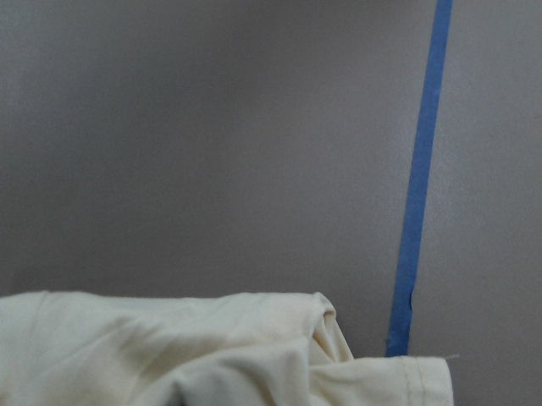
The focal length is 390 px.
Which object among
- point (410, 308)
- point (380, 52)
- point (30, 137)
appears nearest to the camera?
point (410, 308)

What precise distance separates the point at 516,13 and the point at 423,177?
0.457 ft

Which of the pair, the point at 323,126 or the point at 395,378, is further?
the point at 323,126

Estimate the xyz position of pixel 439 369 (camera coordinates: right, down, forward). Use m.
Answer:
(0.069, 0.069, 0.161)

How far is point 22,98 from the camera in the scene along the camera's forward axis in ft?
0.714

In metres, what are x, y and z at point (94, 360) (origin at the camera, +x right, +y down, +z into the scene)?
(-0.068, 0.061, 0.150)

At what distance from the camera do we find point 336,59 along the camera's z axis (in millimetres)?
235

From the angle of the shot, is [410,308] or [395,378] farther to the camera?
[410,308]

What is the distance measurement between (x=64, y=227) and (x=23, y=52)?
11.3cm

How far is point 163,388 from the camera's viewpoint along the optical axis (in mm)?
150

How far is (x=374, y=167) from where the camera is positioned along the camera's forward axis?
21.2cm

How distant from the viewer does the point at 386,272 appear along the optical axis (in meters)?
0.194

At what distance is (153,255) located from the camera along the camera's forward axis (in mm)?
192

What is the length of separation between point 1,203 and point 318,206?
0.161 metres

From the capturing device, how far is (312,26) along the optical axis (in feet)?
0.795

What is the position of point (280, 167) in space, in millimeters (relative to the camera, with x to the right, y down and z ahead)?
(5, -19, 210)

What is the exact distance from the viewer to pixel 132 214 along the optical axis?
0.651 ft

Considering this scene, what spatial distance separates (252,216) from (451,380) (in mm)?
120

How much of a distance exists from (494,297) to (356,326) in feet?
0.230

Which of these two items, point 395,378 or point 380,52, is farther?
point 380,52

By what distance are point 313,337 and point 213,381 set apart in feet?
0.159

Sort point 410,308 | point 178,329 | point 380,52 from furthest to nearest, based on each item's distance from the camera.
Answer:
point 380,52, point 410,308, point 178,329

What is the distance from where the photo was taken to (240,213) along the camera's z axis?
0.201 meters
